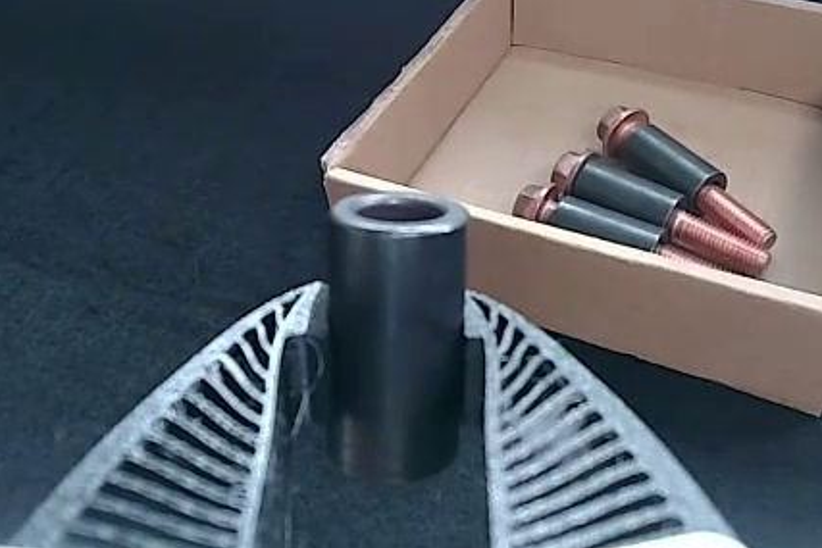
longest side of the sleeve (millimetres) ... 39
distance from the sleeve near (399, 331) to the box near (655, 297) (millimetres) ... 153
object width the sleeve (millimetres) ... 19
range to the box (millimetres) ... 249
